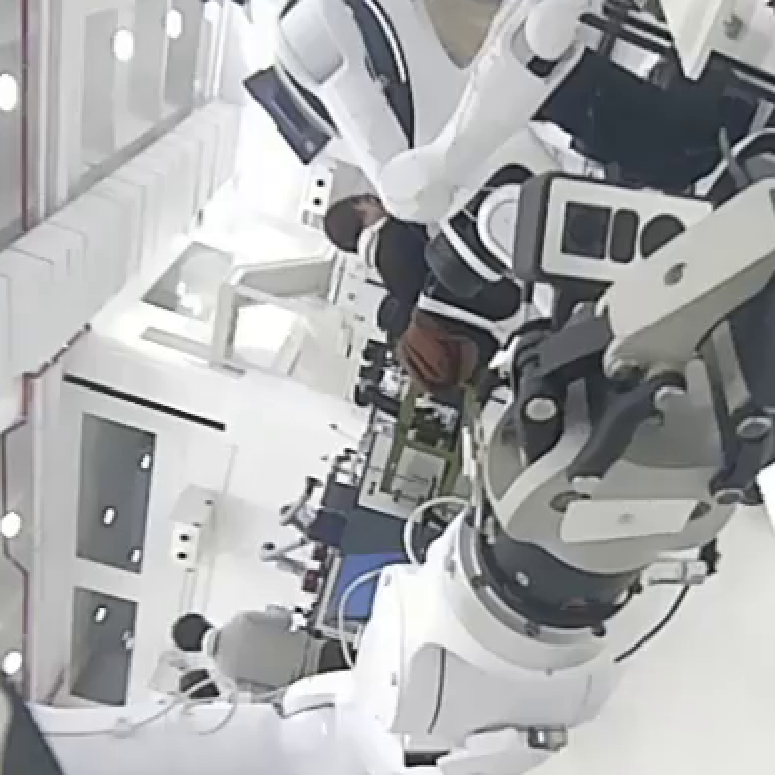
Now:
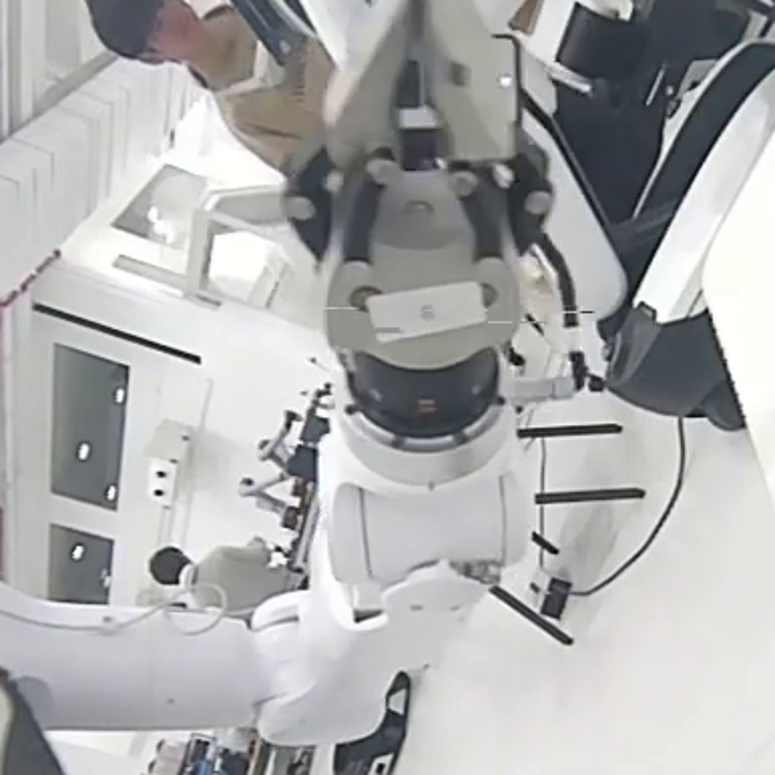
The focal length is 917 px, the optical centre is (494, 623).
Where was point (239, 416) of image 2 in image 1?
[262, 481]
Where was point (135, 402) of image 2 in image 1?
[160, 468]
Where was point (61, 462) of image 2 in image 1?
[86, 527]
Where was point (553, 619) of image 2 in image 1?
hidden
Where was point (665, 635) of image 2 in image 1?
[690, 710]
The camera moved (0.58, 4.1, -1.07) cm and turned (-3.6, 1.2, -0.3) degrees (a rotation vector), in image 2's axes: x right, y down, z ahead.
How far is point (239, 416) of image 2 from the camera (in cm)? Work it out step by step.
Match in image 1: (262, 481)
Lens distortion: small
With the camera's turn undone = (262, 481) rotated by (3.6, -1.2, 0.3) degrees = (239, 419)
Shift in y = 419 - 416 = 3 px, too small to triangulate
Depth by eye: about 602.5 cm
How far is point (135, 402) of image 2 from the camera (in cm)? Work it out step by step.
Match in image 1: (160, 468)
Lens distortion: small
With the camera's turn undone = (160, 468) rotated by (3.6, -1.2, 0.3) degrees = (135, 405)
Shift in y = 405 - 402 = 3 px, too small to triangulate
Depth by eye: about 600.6 cm
